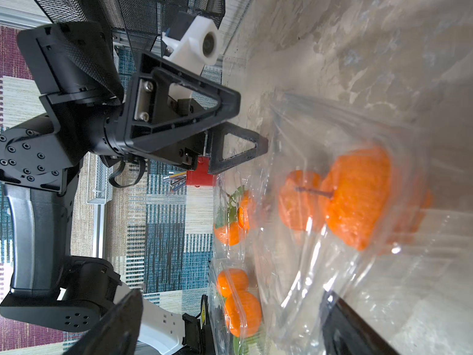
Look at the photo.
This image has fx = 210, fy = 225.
<question>Gripper needs to face the orange at (250, 303). What's the shift across and up/down?
a. right 2.9 cm, up 23.6 cm
b. left 2.9 cm, down 23.6 cm
c. right 2.9 cm, down 23.6 cm
d. left 2.9 cm, up 23.6 cm</question>
<answer>c</answer>
<question>Moving forward 28 cm along where it's aimed, does the hand stay short of the orange at (250, 303)?
a. No
b. Yes</question>
<answer>a</answer>
